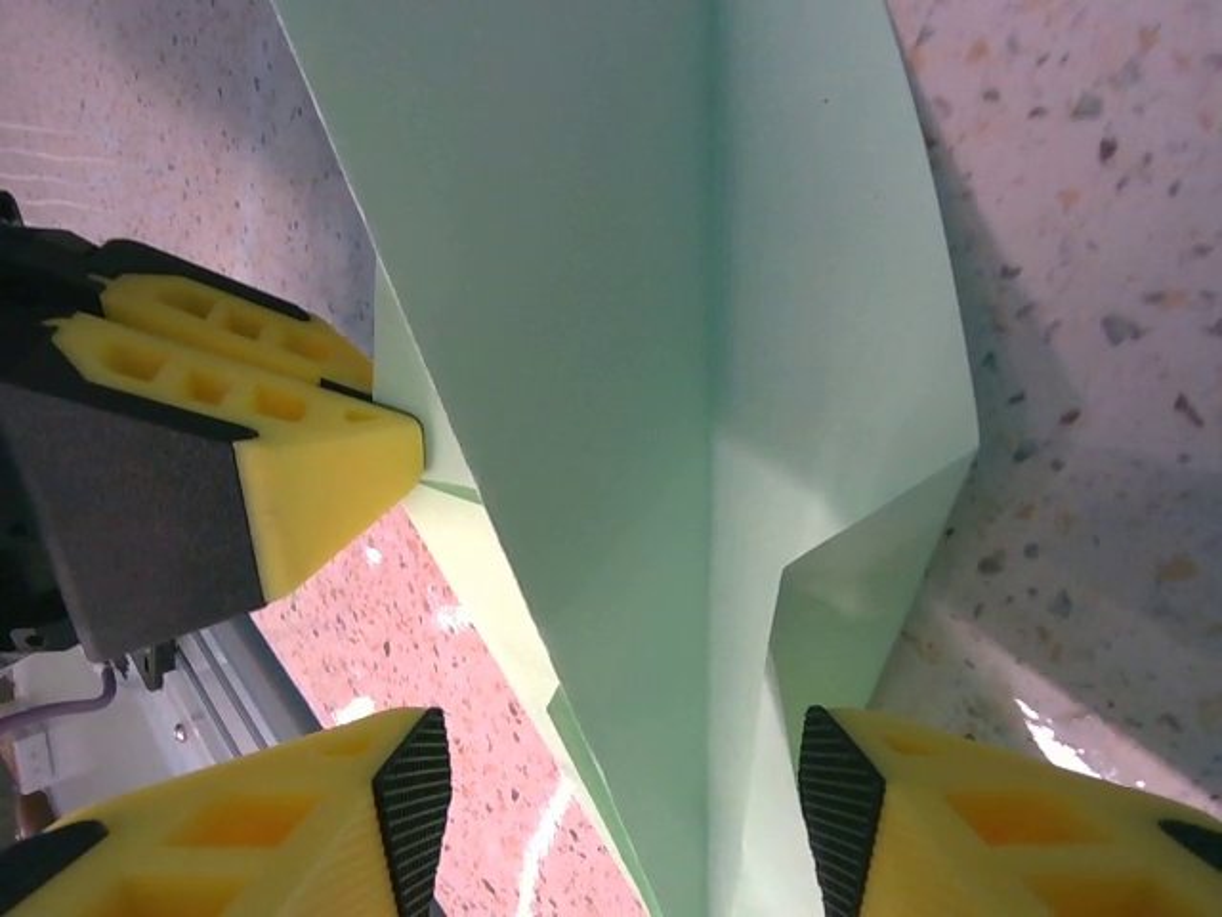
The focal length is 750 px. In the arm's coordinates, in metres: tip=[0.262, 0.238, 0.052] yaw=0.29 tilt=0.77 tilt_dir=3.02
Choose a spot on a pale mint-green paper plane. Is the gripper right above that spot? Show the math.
Pale mint-green paper plane: pixel (673, 335)
Going straight down, the gripper lands at: (789, 640)
Error right in the image ≈ -0.016 m
Error up in the image ≈ 0.050 m
Image right, in the arm's axes = (cos(yaw), sin(yaw)) = (cos(0.29), sin(0.29)) = (0.958, 0.286)
Image up, in the arm's axes = (-sin(yaw), cos(yaw)) = (-0.286, 0.958)
Move = error right · image right + error up · image up = -0.016 · (0.958, 0.286) + 0.050 · (-0.286, 0.958) = (-0.030, 0.043) m
Goal = tip + move = (0.262, 0.238) + (-0.030, 0.043) = (0.232, 0.281) m
Length of the move = √((-0.030)² + 0.043²) = 0.052 m
Lined up (within 0.02 m)? 0.052 ≥ 0.02, so no
